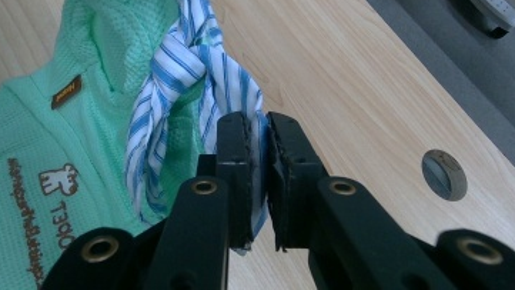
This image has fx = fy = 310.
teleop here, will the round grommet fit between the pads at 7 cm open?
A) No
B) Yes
B) Yes
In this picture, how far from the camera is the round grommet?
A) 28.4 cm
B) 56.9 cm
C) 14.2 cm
A) 28.4 cm
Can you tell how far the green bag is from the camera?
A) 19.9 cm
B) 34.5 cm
A) 19.9 cm
